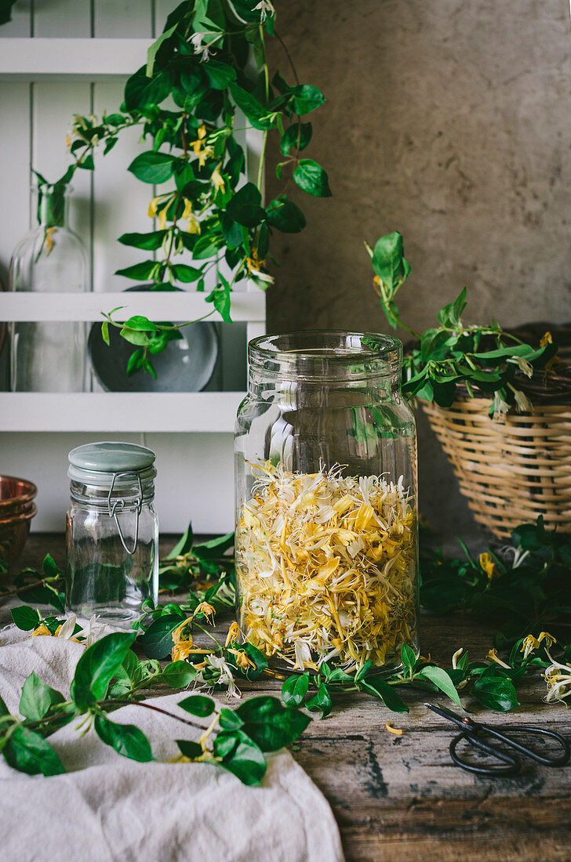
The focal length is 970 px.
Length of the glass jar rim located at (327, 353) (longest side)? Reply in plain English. The physical length of the glass jar rim located at (327, 353) comes to roughly 10.4 centimeters.
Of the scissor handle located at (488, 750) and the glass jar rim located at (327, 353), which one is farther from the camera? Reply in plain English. Between the glass jar rim located at (327, 353) and the scissor handle located at (488, 750), the more distant from the lens is the glass jar rim.
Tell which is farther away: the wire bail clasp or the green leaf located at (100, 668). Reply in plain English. Seen from the camera, of the wire bail clasp and the green leaf located at (100, 668) the further one is the wire bail clasp.
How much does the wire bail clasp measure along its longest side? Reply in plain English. The overall length of the wire bail clasp works out to 6.0 centimeters.
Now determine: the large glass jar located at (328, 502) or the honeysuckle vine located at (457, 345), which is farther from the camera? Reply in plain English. From the camera's viewpoint, the farther of the large glass jar located at (328, 502) and the honeysuckle vine located at (457, 345) is the honeysuckle vine.
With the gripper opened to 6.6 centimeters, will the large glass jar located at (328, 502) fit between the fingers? no
